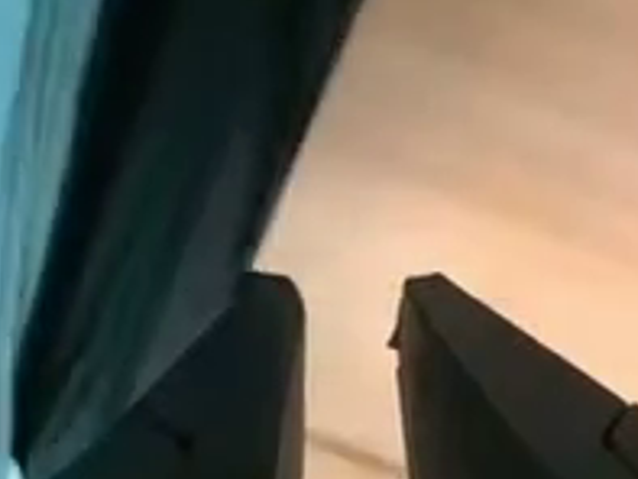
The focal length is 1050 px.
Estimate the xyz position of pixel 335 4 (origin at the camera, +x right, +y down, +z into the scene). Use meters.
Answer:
(0.002, -0.023, 0.104)

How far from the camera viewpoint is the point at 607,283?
0.14 meters

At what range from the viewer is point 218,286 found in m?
0.12

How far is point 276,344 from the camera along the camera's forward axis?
0.09 metres

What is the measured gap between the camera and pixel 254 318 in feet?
0.31

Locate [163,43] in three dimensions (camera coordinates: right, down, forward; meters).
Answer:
(-0.016, -0.020, 0.105)

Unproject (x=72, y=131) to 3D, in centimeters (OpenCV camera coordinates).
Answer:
(-2.7, -1.2, 11.3)

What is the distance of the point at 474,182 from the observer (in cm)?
12.9

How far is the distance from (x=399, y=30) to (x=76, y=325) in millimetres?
52

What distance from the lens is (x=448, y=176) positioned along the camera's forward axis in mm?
129

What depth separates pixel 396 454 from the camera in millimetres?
164

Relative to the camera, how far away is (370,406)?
157mm

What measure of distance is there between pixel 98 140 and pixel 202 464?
5.3cm

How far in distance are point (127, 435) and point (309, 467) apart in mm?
96

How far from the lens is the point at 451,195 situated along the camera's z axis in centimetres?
13.1

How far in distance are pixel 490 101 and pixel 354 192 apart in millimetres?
21

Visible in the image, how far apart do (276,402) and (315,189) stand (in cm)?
5.6
